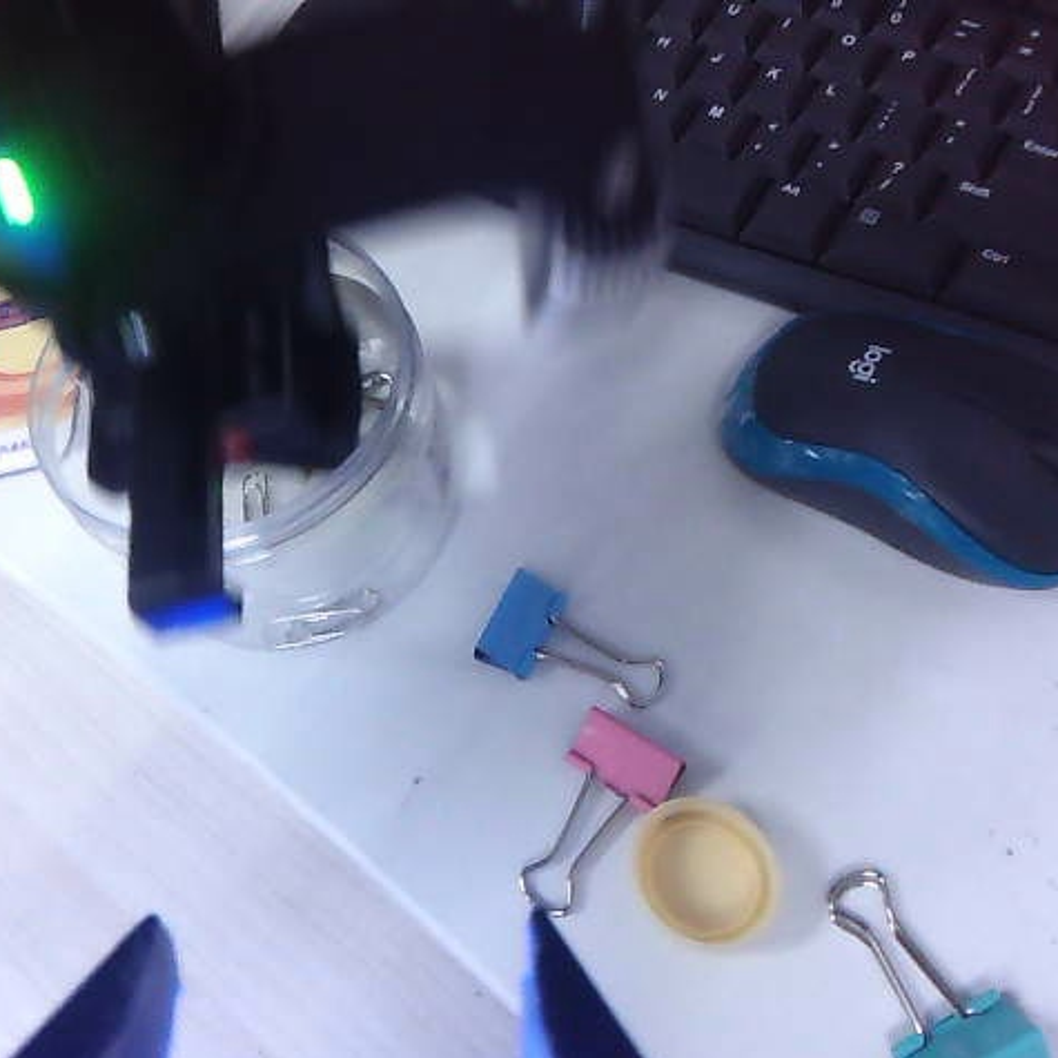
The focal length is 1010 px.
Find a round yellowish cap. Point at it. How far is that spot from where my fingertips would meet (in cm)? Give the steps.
Where the fingertips would meet: at (354, 925), depth ≈ 9.6 cm
Round yellowish cap: at (704, 872), depth ≈ 23.6 cm
Ahead = object depth − fingertip depth = 23.6 − 9.6 = 14.0 cm
Right of the fingertips ≈ 6.8 cm
Down from the fingertips ≈ 4.2 cm
Straight-line distance = √(ahead² + right² + down²) = √(14.0² + 6.8² + 4.2²) = 16.1 cm
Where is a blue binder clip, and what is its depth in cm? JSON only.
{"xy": [515, 627], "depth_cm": 26.7}
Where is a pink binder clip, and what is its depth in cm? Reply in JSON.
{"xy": [620, 760], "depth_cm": 24.7}
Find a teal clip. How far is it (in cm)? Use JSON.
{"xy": [970, 1036], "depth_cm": 21.0}
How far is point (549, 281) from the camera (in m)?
0.181
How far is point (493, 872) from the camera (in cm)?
24.8
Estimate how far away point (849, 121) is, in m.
0.304
